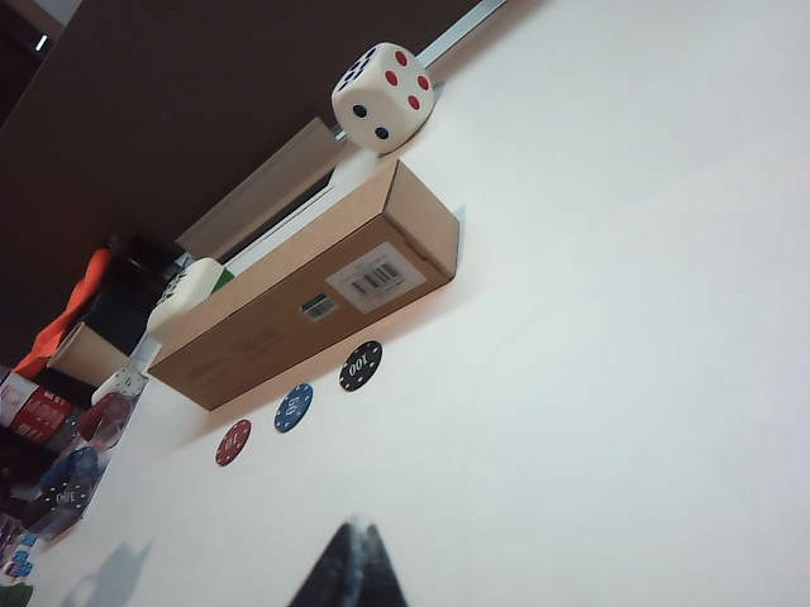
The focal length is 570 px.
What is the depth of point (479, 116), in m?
0.513
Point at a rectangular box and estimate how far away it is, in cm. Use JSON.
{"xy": [305, 291], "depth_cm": 40.2}
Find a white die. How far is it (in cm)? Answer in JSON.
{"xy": [382, 98], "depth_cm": 58.0}
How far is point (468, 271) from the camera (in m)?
0.366
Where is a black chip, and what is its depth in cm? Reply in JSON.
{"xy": [361, 366], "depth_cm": 38.4}
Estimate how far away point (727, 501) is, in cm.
17.7
